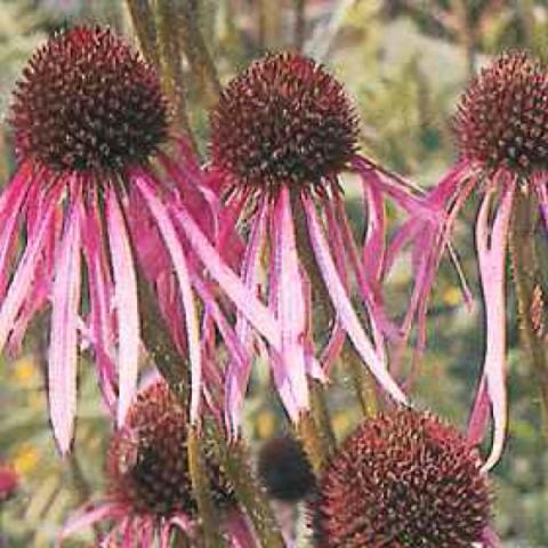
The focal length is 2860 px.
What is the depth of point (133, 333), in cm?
49.1
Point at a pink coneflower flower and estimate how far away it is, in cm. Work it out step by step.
Location: (285, 190)
Edges: (279, 56), (296, 419)
Span in the image = √((296 − 279)² + (419 − 56)²) = 363 px
Real span ≈ 6.9 cm
Depth = focal length × real span / span in the image = 2860 × 6.9 / 363 = 54.4 cm
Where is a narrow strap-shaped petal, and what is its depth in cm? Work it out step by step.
Location: (494, 307)
Edges: (492, 191), (494, 462)
Span in the image = √((494 − 492)² + (462 − 191)²) = 271 px
Real span ≈ 5.0 cm
Depth = focal length × real span / span in the image = 2860 × 5.0 / 271 = 52.8 cm
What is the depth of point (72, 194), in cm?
52.3
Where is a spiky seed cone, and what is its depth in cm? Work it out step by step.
Location: (88, 104)
Edges: (14, 98), (167, 111)
Span in the image = √((167 − 14)² + (111 − 98)²) = 154 px
Real span ≈ 2.9 cm
Depth = focal length × real span / span in the image = 2860 × 2.9 / 154 = 53.9 cm
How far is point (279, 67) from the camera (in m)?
0.551
